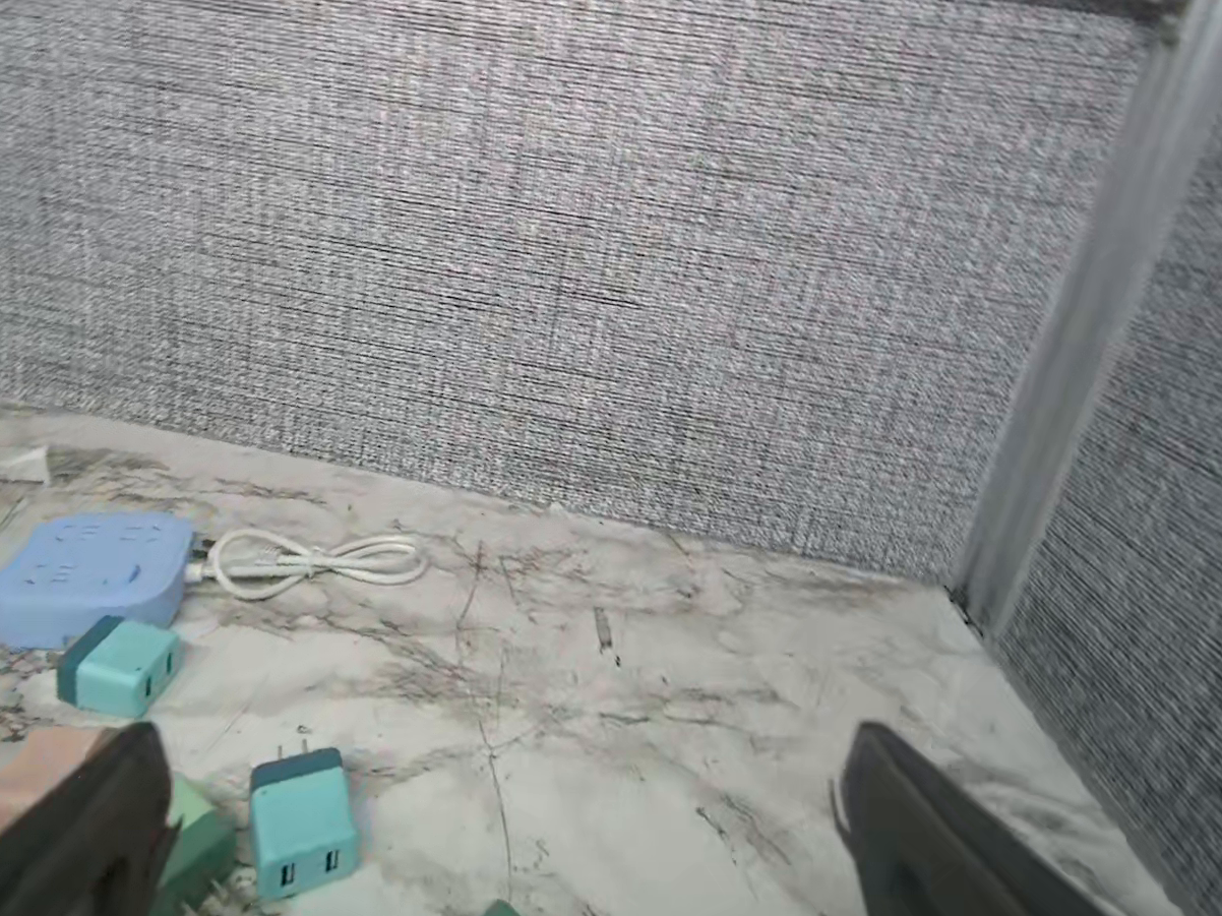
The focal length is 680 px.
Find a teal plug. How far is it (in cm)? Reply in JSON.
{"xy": [300, 790], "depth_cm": 30.1}
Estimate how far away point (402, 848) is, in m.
0.312
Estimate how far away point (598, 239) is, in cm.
60.3
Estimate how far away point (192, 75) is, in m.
0.608
